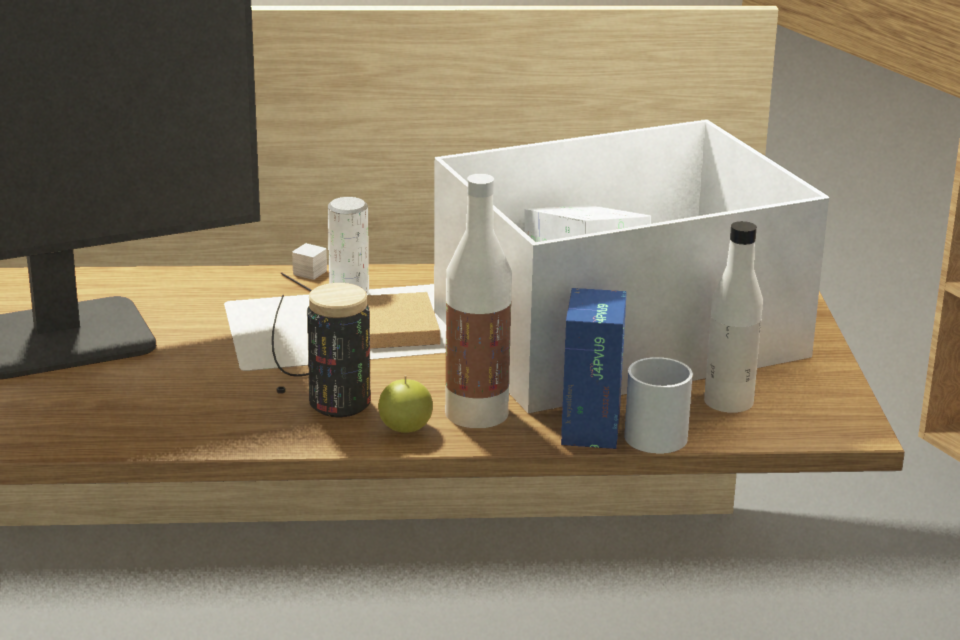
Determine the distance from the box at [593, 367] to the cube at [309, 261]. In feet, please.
1.9 ft
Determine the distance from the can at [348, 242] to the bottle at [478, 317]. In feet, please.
1.3 ft
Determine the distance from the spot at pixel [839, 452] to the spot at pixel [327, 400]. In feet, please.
2.0 ft
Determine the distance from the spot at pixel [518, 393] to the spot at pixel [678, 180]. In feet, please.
1.5 ft
